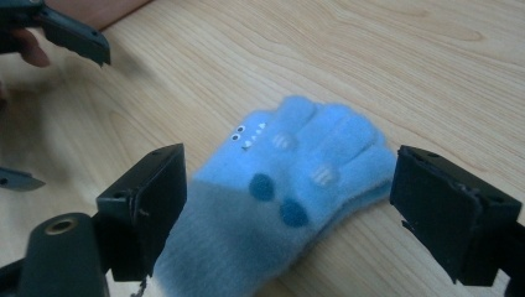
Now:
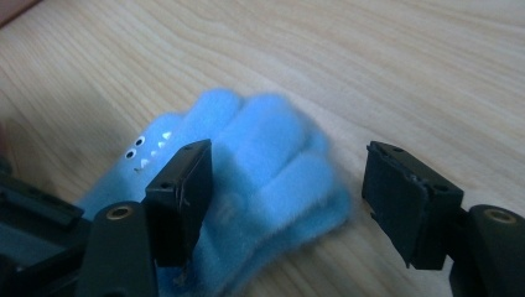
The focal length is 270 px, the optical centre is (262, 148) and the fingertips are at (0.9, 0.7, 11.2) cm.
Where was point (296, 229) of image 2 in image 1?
[365, 197]
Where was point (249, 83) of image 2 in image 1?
[313, 92]
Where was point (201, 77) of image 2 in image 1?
[274, 85]
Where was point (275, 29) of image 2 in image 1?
[330, 53]
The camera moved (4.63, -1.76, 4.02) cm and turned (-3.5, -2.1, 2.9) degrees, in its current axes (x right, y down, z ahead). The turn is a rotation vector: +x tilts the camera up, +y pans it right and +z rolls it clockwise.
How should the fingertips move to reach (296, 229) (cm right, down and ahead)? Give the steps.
Same point in image 1: (365, 197)
Lens distortion: small
Without the rotation = (365, 197) rotated by (3.5, 2.1, -2.9) degrees = (378, 175)
Parallax in x = 378 − 296 = 82 px
Pixels from centre = 378 − 262 = 116 px
Depth = (focal length × move right − pixels from centre × move ahead) ÷ parallax = (270 × 4.63 − 116 × 4.02) ÷ 82 = (1250.1 − 466.32) ÷ 82 = 783.78 ÷ 82 = 9.6 cm
Right of the camera = (x − centre x) × depth ÷ focal length = (296 − 262) × 9.6 ÷ 270 = 1.2 cm
Down from the camera = (y − centre y) × depth ÷ focal length = (229 − 148) × 9.6 ÷ 270 = 2.9 cm
From the fingertips = (right, down, depth) − fingertips = (1.2, 2.9, 9.6) − (0.9, 0.7, 11.2) = (0.3, 2.2, -1.6) cm
Between the fingers? maybe
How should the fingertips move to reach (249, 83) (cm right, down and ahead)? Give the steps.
Same point in image 1: (313, 92)
Lens distortion: small
Without the rotation = (313, 92) rotated by (3.5, 2.1, -2.9) degrees = (321, 71)
Parallax in x = 321 − 249 = 72 px
Pixels from centre = 321 − 262 = 59 px
Depth = (focal length × move right − pixels from centre × move ahead) ÷ parallax = (270 × 4.63 − 59 × 4.02) ÷ 72 = (1250.1 − 237.18) ÷ 72 = 1012.92 ÷ 72 = 14.1 cm
Right of the camera = (x − centre x) × depth ÷ focal length = (249 − 262) × 14.1 ÷ 270 = -0.7 cm
Down from the camera = (y − centre y) × depth ÷ focal length = (83 − 148) × 14.1 ÷ 270 = -3.4 cm
From the fingertips = (right, down, depth) − fingertips = (-0.7, -3.4, 14.1) − (0.9, 0.7, 11.2) = (-1.6, -4.1, 2.9) cm
Between the fingers? no
